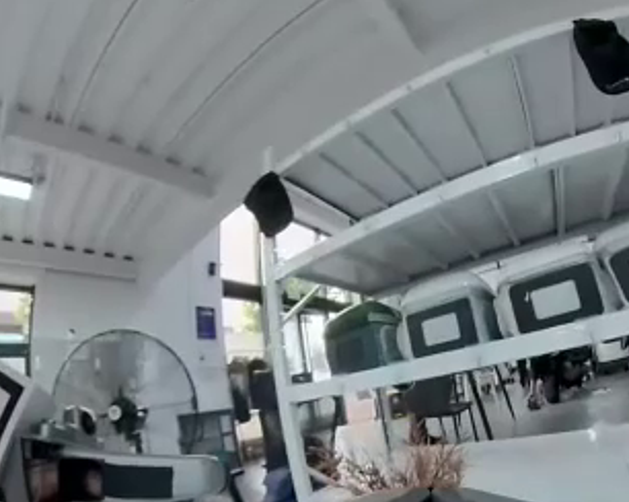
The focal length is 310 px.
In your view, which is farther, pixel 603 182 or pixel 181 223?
pixel 181 223

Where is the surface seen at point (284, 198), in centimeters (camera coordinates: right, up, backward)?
(-11.0, 19.0, -120.7)

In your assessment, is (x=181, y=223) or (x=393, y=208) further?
(x=181, y=223)

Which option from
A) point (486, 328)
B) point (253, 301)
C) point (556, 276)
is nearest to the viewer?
point (556, 276)

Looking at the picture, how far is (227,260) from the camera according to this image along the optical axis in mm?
5398

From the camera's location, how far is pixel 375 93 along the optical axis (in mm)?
2033

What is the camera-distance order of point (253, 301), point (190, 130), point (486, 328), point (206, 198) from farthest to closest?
point (253, 301) → point (206, 198) → point (190, 130) → point (486, 328)

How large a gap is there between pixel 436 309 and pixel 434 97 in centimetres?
70.5

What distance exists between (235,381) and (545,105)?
4.411 m

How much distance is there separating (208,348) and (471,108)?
421.9 centimetres

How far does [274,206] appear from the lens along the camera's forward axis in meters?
1.195

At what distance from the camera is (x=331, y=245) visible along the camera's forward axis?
989mm

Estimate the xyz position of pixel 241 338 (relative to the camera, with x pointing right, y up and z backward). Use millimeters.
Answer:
(-1193, -1318, -4981)

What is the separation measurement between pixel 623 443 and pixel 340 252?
3.597 ft

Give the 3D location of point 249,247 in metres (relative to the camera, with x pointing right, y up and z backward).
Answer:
(-1.144, 0.069, -5.859)

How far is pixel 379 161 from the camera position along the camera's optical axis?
1308 mm

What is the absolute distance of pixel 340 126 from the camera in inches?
44.38

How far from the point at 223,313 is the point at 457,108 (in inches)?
171.71

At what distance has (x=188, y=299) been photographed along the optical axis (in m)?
4.400

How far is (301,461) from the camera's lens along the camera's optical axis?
2.945 ft

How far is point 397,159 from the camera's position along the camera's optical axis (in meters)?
1.291

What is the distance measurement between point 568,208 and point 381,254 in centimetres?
67.3

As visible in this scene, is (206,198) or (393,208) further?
(206,198)
